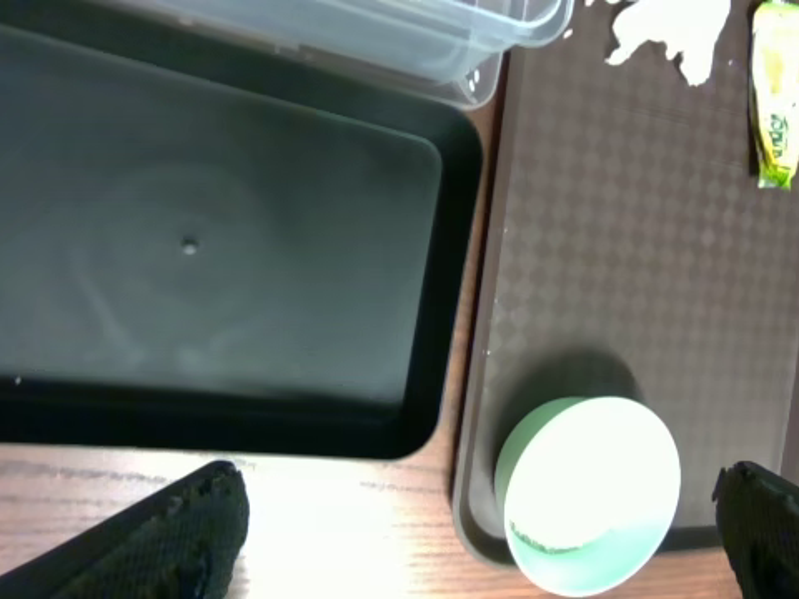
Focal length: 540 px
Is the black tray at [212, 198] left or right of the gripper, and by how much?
left 13.6 cm
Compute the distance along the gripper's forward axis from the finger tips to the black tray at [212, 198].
19.7 cm
